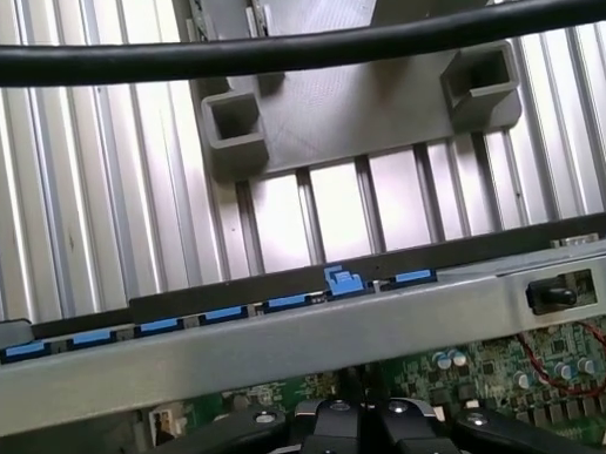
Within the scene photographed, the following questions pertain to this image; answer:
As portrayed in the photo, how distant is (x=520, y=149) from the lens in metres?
0.30

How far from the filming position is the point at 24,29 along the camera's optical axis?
310mm

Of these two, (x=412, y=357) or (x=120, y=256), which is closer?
(x=412, y=357)

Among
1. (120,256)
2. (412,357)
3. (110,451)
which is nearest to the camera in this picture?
(110,451)

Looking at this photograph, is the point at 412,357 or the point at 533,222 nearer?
the point at 412,357

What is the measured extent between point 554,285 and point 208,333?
0.308ft

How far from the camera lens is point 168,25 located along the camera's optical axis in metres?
0.31

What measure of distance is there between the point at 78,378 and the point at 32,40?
27.4 cm

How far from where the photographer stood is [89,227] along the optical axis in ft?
0.96

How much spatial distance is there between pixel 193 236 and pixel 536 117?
24.0 cm

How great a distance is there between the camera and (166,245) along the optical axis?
0.960 ft

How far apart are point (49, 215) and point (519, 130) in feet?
1.01

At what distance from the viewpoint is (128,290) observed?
0.29 metres

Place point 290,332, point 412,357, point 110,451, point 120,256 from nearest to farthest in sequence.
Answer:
point 290,332 < point 110,451 < point 412,357 < point 120,256

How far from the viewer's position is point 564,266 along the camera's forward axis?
4.90 inches

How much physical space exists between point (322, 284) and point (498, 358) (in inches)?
4.51

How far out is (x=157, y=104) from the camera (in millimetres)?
306

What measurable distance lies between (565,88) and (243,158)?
0.22 m

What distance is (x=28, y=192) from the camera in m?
0.30

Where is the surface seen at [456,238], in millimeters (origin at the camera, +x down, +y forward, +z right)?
(8, 295, 99)

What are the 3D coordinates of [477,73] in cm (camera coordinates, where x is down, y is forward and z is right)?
(-9.5, 28.5, 10.8)

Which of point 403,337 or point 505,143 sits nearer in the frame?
point 403,337

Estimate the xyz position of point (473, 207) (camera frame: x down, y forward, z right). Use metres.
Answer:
(-0.013, 0.299, 0.112)
